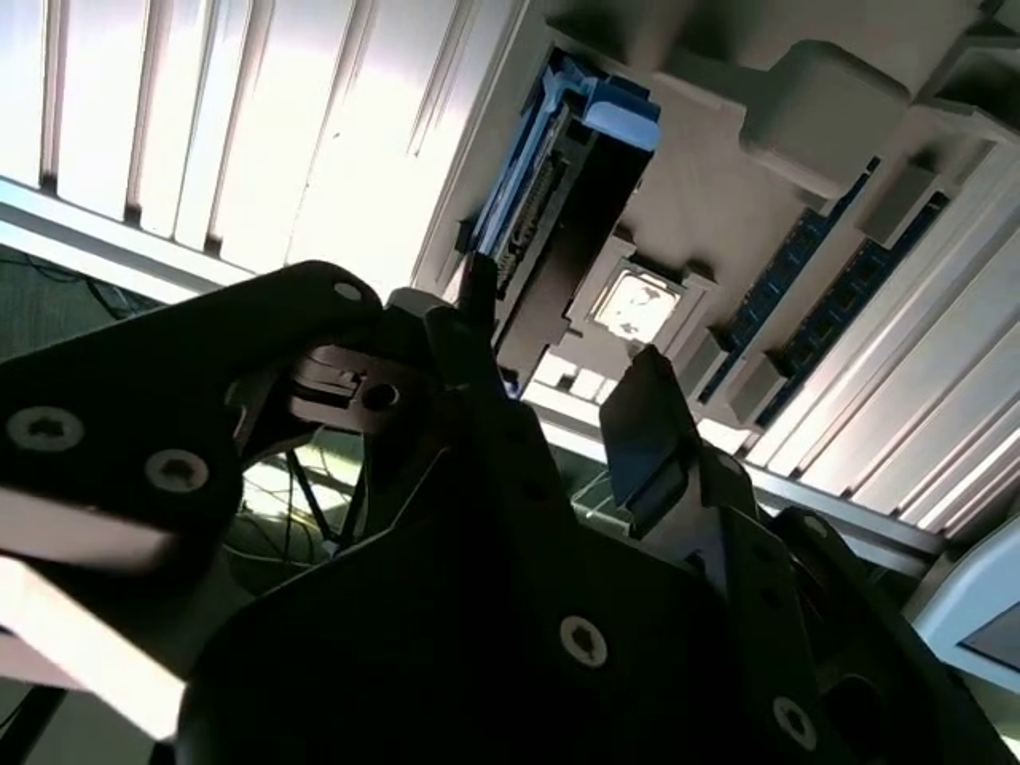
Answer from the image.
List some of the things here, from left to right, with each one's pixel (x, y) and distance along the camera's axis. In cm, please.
1. gray plastic block: [708, 354]; 32.1 cm
2. gray plastic block: [756, 384]; 33.4 cm
3. gray plastic block: [896, 206]; 28.2 cm

